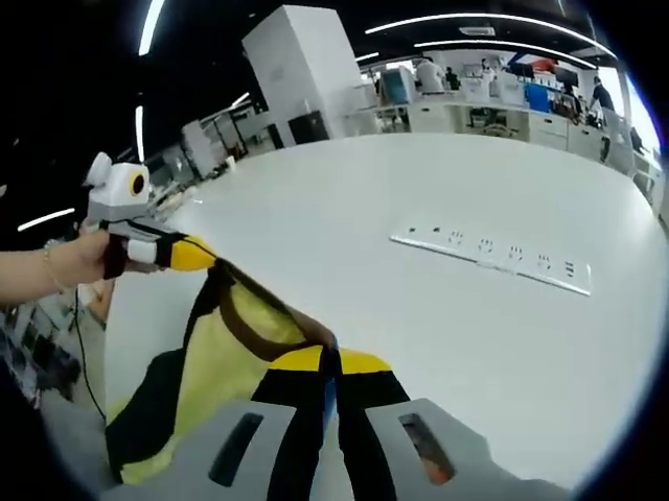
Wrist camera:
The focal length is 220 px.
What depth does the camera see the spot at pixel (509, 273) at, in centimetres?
Approx. 18.2 cm

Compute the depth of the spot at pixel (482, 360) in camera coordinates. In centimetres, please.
Approx. 13.5 cm

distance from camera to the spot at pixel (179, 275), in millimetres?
Approx. 422 mm

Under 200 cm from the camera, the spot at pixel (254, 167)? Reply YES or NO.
YES

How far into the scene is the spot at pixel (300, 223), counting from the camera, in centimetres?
Approx. 40.6 cm

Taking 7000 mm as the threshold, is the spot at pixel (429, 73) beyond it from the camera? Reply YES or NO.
NO

